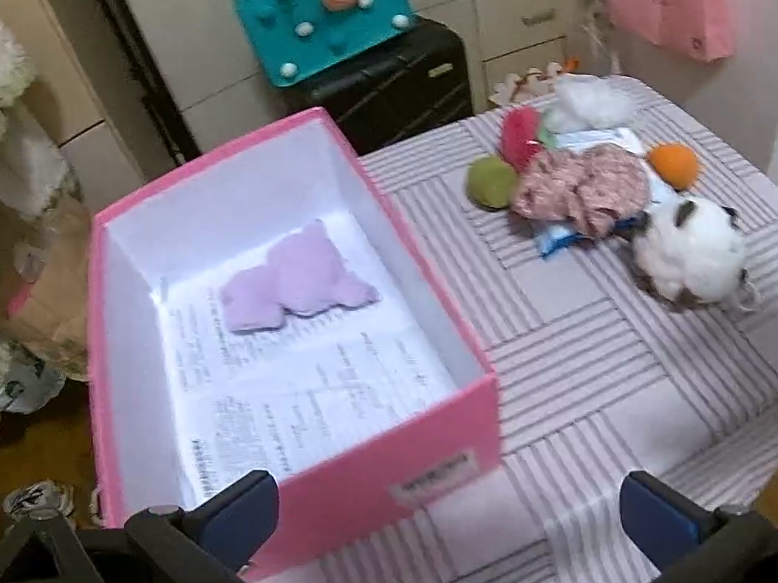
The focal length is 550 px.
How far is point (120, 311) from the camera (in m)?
0.355
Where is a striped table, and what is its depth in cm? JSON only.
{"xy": [586, 366], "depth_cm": 36.2}
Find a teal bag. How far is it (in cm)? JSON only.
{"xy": [323, 4], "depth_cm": 78.5}
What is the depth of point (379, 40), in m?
0.907
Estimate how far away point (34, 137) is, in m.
0.868
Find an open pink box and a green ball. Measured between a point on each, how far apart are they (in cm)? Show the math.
Open pink box: at (431, 425), depth ≈ 24.5 cm
Green ball: at (490, 182), depth ≈ 43.7 cm
Difference in the image plane ≈ 17.5 cm
Depth difference = 43.7 − 24.5 = 19.2 cm
Total distance = √(difference in the image plane² + depth difference²) = √(17.5² + 19.2²) = 26.0 cm
